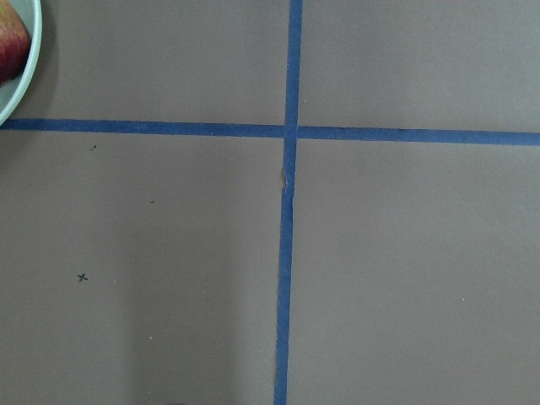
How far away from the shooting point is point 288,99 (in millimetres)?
321

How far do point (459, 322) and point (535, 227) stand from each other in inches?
3.96

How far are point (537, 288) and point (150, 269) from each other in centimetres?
32.3

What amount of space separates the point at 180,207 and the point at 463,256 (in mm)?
238

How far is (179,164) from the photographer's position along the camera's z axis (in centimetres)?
32.4

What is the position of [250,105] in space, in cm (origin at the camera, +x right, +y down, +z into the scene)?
(-1.7, -7.9, 32.2)

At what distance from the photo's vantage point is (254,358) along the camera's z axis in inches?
12.83

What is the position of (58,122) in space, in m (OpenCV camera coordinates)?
(-0.177, -0.065, 0.324)

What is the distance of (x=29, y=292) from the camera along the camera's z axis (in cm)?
32.8

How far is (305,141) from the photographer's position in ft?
1.05

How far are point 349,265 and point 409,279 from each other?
5.1cm

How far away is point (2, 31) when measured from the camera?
29.4 cm

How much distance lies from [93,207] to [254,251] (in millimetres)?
140

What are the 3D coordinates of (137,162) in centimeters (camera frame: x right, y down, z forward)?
(-11.0, -3.2, 32.4)

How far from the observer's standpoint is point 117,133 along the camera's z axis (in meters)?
0.32

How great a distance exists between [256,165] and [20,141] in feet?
0.65

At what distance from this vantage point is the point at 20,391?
32.9 cm

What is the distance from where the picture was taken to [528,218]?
320mm
